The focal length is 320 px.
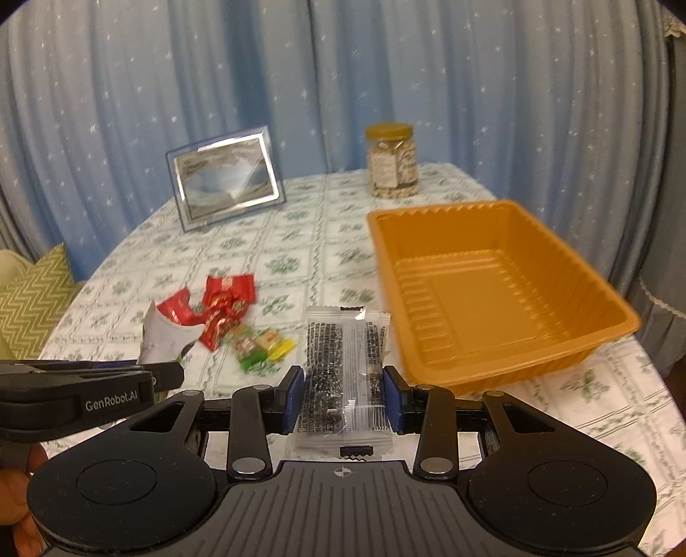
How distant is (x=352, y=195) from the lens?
0.64m

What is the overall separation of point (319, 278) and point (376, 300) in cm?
8.8

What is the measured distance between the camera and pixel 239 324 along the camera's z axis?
34.3 centimetres

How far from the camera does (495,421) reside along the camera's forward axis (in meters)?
0.07

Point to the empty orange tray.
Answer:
(493, 295)

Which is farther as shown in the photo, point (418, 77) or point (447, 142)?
point (447, 142)

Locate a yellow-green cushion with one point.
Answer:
[30, 300]

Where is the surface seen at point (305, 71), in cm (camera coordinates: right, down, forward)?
(-9.1, -55.6, 64.6)

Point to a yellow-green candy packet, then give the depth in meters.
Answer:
(261, 347), 0.310 meters

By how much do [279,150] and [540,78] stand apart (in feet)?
2.51

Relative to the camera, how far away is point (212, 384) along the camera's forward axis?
29.1cm

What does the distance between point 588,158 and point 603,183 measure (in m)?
0.12

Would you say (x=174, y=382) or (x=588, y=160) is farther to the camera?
(x=588, y=160)

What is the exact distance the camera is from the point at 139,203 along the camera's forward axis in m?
0.87

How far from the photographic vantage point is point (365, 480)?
0.05 m

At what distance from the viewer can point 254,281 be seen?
42.5cm

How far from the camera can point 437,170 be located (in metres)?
0.71

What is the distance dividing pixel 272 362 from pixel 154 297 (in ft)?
0.84

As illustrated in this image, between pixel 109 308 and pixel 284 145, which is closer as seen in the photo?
pixel 109 308

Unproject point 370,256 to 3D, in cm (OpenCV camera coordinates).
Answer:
(3.8, -5.5, 43.7)
